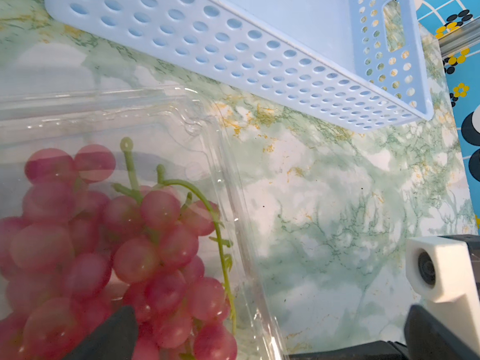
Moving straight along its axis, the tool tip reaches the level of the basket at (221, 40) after 5.0 inches.
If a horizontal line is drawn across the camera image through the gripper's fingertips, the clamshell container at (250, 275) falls above it.
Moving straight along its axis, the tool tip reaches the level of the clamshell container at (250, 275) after 3.6 inches.
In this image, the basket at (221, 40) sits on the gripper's left.
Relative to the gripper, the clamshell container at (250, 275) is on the left.
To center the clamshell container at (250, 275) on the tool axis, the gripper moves 0.4 inches left and 3.2 inches down.
